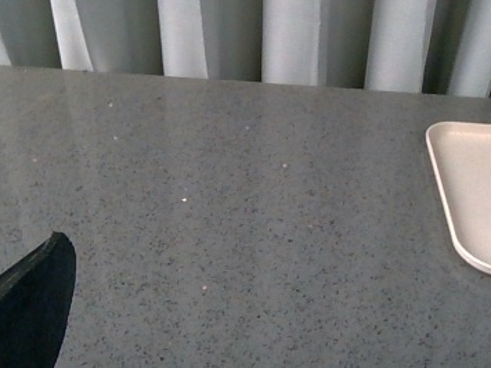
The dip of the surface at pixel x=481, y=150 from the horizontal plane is 1°.
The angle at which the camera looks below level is 36°.
